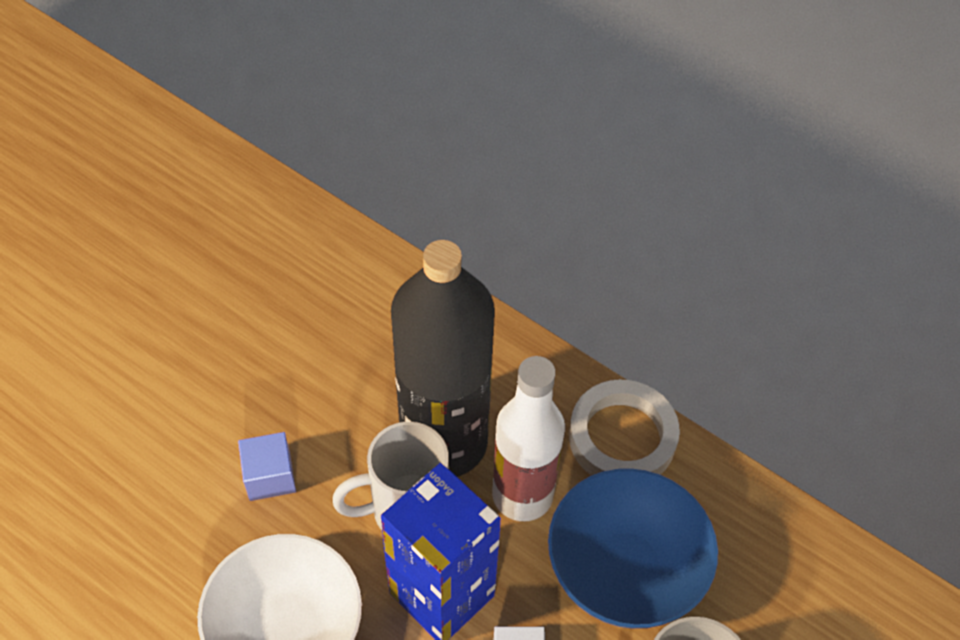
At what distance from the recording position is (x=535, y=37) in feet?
9.211

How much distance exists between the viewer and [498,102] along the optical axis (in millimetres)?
2694

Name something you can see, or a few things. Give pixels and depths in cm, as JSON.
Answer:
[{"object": "bottle", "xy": [445, 354], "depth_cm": 100.0}]

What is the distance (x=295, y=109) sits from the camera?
267.1 cm

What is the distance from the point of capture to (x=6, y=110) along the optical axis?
1448 mm

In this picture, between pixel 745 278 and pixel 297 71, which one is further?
pixel 297 71

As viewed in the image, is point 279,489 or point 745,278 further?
point 745,278

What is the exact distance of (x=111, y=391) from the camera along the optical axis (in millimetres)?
1241

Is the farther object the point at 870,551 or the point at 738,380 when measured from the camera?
the point at 738,380

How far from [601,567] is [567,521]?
5.4 cm

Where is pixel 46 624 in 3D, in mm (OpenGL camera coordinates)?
(-395, -277, -1107)

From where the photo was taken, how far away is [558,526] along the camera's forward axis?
3.709ft

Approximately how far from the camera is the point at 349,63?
275.0cm

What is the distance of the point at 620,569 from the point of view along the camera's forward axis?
114.3 centimetres

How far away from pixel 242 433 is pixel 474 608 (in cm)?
29.9

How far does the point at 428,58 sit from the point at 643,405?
1.701 metres

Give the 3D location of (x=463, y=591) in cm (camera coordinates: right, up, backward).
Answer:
(-1.4, -23.2, -103.9)

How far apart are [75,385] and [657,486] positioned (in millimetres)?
596
